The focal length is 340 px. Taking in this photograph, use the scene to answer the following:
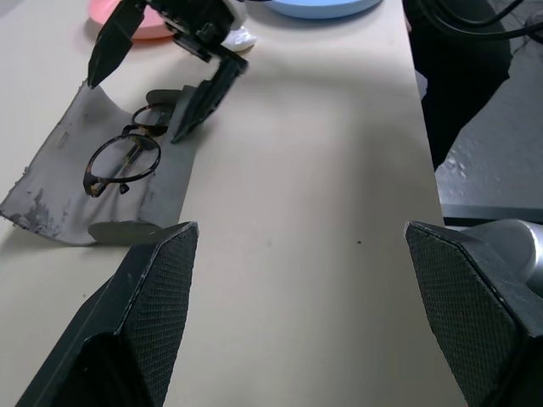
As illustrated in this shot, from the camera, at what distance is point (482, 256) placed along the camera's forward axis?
0.072 m

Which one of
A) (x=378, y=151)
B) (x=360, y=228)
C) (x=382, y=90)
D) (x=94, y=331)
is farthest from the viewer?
(x=382, y=90)

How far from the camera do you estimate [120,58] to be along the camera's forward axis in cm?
25.9

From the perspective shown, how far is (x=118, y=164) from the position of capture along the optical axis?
0.269 m

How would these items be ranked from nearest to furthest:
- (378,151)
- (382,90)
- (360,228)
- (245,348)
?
(245,348)
(360,228)
(378,151)
(382,90)

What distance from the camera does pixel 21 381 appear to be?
189 millimetres

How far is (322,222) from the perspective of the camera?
0.768 feet

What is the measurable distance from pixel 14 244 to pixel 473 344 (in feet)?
0.971

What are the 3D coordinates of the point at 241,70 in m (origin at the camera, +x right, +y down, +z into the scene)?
(-0.025, -0.110, 0.279)

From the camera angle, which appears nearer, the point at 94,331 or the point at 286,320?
the point at 94,331

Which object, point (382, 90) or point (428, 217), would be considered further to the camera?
point (382, 90)

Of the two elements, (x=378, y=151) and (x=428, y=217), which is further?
(x=378, y=151)

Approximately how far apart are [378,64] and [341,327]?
0.908 ft

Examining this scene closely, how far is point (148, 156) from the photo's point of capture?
10.76 inches

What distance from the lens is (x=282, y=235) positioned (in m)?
0.230

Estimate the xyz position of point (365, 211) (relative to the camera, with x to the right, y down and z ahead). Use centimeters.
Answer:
(6.6, 0.6, 23.7)

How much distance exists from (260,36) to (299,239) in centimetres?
28.6

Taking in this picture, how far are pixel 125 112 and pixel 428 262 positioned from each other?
293mm

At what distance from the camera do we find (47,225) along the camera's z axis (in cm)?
23.7

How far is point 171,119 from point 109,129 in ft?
0.191

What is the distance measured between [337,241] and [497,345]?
163 millimetres

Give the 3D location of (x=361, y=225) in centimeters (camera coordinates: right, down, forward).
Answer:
(6.1, 1.5, 23.0)

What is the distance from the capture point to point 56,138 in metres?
0.249
